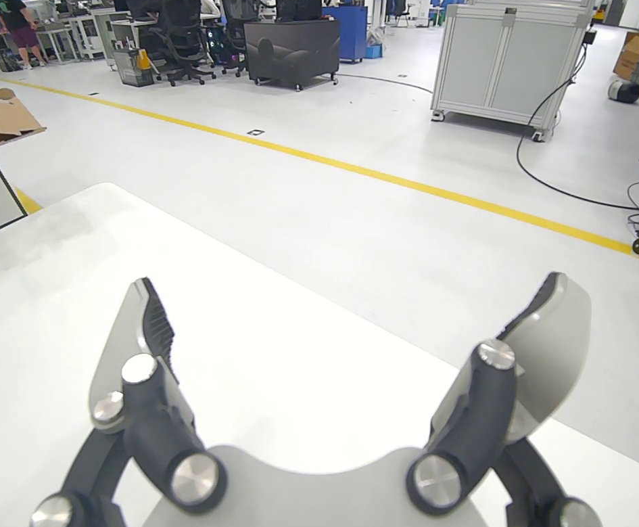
Where along the depth axis is the point at (x=209, y=122), counting from the camera?
A: 5.0 ft B: 7.5 ft C: 2.3 ft D: 3.4 ft
-> B
Taking 9.2 ft as the threshold, is the point at (x=496, y=298) beyond it from the camera?
A: Yes B: No
-> B
Okay, the point at (x=569, y=406) versus the point at (x=274, y=63): which one's closer to the camera?
A: the point at (x=569, y=406) B: the point at (x=274, y=63)
-> A
